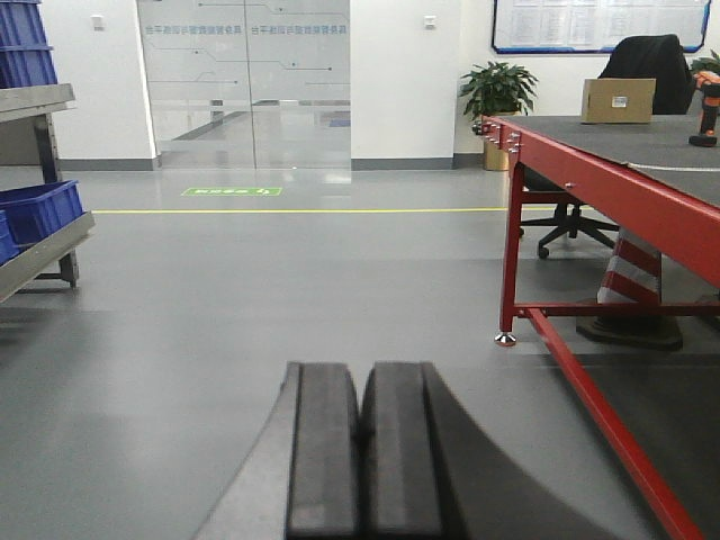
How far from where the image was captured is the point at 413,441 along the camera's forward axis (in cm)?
9.1

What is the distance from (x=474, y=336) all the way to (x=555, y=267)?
2.965 ft

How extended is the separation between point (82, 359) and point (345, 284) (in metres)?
1.122

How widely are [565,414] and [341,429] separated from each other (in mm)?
1725

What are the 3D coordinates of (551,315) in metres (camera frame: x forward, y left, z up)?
(2.018, -0.694, -0.231)

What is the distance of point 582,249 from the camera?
3.014 metres

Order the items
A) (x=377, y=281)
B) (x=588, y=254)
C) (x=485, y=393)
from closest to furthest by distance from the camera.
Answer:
1. (x=485, y=393)
2. (x=377, y=281)
3. (x=588, y=254)

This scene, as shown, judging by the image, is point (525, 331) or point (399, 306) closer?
point (525, 331)

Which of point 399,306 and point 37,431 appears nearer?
point 37,431

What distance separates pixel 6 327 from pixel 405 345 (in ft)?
5.119

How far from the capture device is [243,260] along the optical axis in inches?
113.33

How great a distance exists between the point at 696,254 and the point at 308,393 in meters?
0.962

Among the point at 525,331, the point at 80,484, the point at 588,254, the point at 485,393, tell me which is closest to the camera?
the point at 80,484

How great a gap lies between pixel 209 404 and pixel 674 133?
1657 mm

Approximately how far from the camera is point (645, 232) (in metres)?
1.067

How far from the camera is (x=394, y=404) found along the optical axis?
98mm

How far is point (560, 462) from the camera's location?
1450 mm

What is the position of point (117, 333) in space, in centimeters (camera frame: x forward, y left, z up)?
(212.0, 92.9, -31.1)

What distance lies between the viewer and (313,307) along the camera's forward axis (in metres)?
2.339

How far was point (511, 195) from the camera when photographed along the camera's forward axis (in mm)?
1896

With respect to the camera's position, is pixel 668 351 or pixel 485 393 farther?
pixel 668 351

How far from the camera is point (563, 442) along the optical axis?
152.6cm

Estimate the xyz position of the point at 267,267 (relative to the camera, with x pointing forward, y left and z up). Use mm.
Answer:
(2791, 474, -76)
